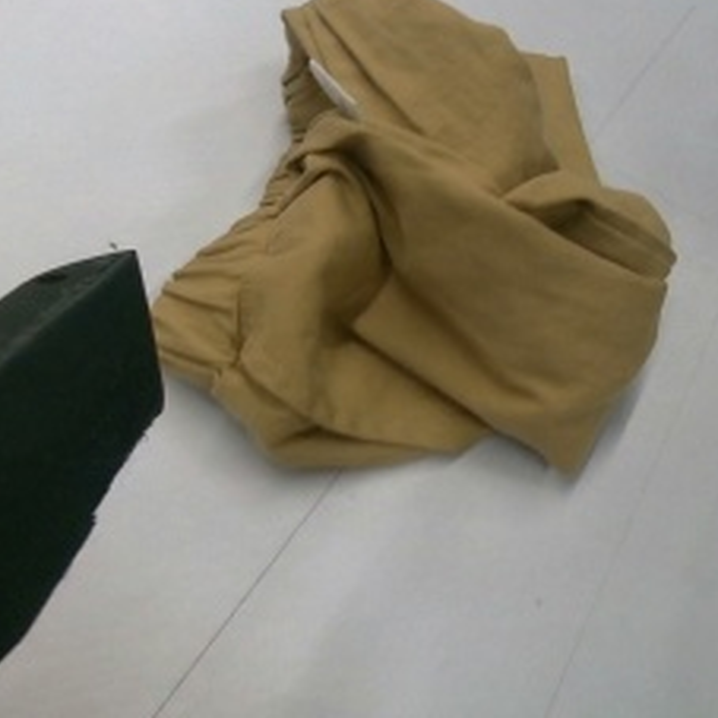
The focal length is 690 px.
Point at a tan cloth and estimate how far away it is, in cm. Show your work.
Pixel: (419, 308)
Opposite edges: (343, 462), (523, 57)
Span in pixels = sqrt((523 - 343)^2 + (462 - 57)^2) = 443 px
Physical span ≈ 14.9 cm
Distance from the camera = focal length * physical span / span in pixels = 690 * 14.9 / 443 = 23.2 cm
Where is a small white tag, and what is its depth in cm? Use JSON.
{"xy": [346, 102], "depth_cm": 22.1}
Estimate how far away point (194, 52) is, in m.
0.33
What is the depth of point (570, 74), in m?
0.38
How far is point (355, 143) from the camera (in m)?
0.22
